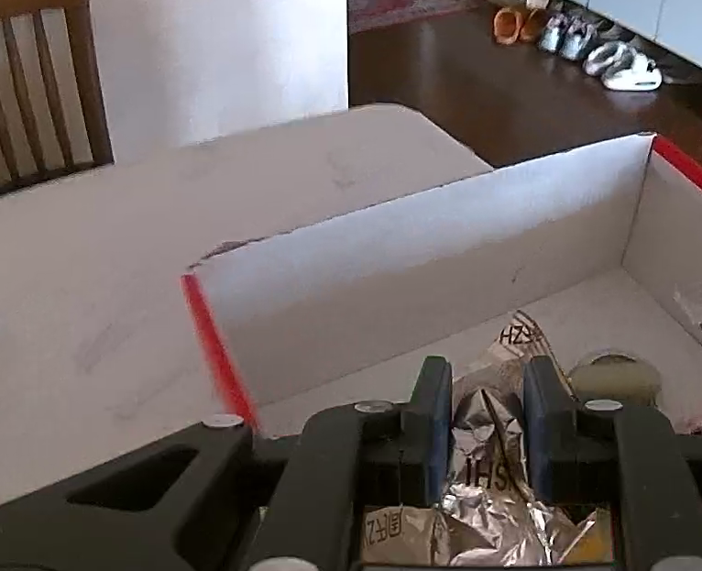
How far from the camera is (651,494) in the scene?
72 mm

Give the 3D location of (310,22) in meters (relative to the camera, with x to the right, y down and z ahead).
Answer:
(-0.095, -0.524, 1.321)

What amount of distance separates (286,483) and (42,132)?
120.3cm

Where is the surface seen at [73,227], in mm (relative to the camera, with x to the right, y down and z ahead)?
(-219, -39, 508)

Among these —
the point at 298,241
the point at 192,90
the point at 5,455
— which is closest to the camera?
the point at 298,241

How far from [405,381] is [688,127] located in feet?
6.600

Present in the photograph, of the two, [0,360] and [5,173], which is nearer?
[0,360]

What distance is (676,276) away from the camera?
398mm

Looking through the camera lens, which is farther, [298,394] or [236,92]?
[236,92]

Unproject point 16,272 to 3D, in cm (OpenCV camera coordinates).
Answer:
(-25.2, -0.3, 47.3)

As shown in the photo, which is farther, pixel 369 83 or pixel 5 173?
pixel 369 83

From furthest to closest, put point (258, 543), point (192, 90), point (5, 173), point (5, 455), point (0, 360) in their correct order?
point (192, 90) > point (5, 173) > point (0, 360) > point (5, 455) > point (258, 543)

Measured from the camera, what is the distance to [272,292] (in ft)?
1.105

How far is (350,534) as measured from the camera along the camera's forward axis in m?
0.072

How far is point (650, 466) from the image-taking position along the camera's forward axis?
79mm

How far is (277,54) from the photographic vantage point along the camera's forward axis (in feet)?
4.378

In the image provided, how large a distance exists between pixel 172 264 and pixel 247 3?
3.011 ft

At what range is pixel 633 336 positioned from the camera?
0.406 meters

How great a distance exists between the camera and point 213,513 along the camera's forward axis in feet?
0.277

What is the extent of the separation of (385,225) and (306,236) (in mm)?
42

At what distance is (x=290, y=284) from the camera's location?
1.107 ft

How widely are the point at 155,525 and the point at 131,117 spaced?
1301mm

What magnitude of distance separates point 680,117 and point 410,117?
5.962 ft
